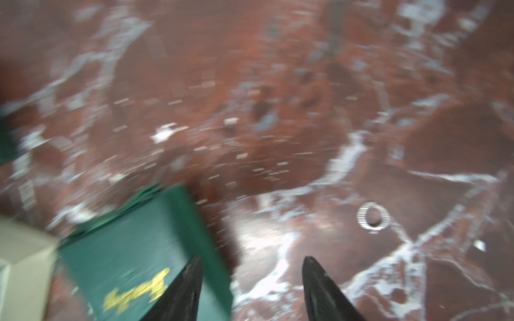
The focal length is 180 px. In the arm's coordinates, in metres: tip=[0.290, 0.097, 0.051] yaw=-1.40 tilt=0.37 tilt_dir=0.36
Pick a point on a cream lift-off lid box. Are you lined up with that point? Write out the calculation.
Cream lift-off lid box: pixel (36, 248)
Going straight down, the gripper lands at: (255, 225)
Offset right in the image ≈ -0.185 m
Offset up in the image ≈ -0.026 m
Image right, in the arm's axes = (cos(yaw), sin(yaw)) = (cos(-1.40), sin(-1.40)) = (0.170, -0.985)
Image up, in the arm's axes = (-sin(yaw), cos(yaw)) = (0.985, 0.170)
Move = offset right × image right + offset up × image up = -0.185 × (0.170, -0.985) + (-0.026) × (0.985, 0.170) = (-0.057, 0.178) m
New position = tip + move = (0.290, 0.097) + (-0.057, 0.178) = (0.233, 0.275) m
Length of the move = √((-0.057)² + 0.178²) = 0.187 m
Lined up (within 0.02 m)? 0.187 ≥ 0.02, so no
